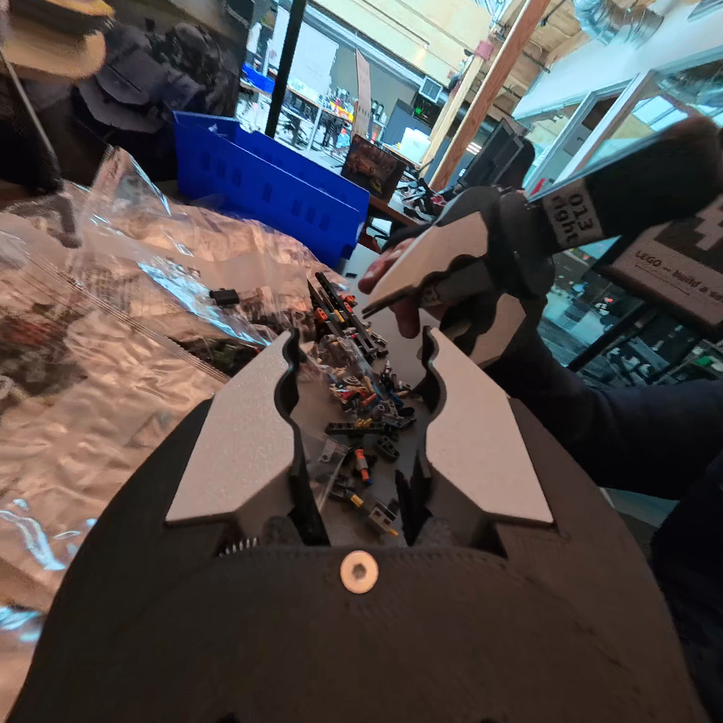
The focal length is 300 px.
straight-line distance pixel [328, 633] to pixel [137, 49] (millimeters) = 562
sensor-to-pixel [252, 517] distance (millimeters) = 64
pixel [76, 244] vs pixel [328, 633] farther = pixel [76, 244]
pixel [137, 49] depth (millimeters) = 349
